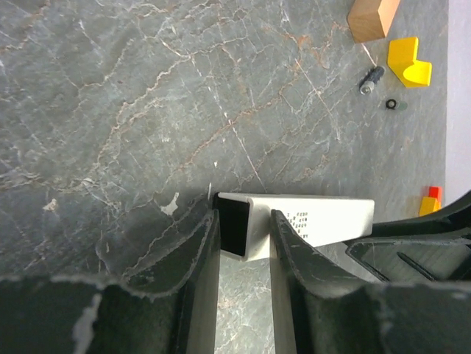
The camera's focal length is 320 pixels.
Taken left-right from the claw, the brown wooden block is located 3.9in right.
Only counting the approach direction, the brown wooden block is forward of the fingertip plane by 6.2in.
